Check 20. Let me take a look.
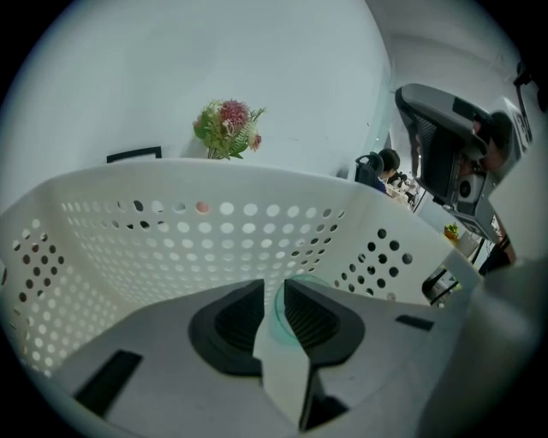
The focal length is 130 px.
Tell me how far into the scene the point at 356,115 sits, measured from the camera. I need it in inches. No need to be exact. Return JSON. {"value_in": 26}
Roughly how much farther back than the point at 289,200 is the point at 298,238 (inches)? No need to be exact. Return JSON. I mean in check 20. {"value_in": 1}
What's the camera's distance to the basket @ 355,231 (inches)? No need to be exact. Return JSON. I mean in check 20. {"value_in": 5}
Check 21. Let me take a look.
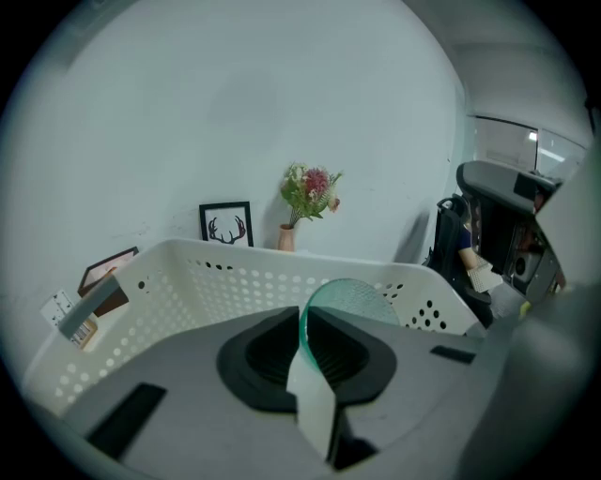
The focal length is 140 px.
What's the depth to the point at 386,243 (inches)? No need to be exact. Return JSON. {"value_in": 29}
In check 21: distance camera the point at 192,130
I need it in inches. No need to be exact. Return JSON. {"value_in": 10}
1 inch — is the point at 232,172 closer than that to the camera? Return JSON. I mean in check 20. {"value": false}
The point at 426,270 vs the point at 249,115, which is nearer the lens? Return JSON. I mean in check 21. {"value": "point at 426,270"}
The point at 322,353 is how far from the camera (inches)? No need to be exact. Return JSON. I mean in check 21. {"value_in": 3}
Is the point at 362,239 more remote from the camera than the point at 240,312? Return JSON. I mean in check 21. {"value": true}
